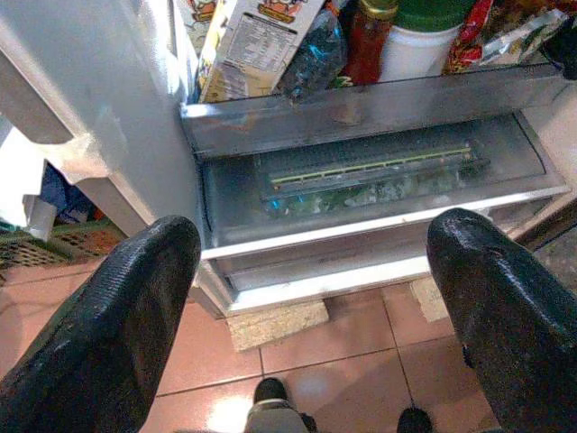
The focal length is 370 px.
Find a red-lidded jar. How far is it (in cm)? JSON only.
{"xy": [373, 18], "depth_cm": 33.6}
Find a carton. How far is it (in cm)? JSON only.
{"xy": [255, 36], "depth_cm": 32.3}
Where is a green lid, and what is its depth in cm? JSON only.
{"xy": [419, 15], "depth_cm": 34.9}
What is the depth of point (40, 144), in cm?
19.8
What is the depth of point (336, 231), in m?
0.449
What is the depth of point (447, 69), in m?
0.400
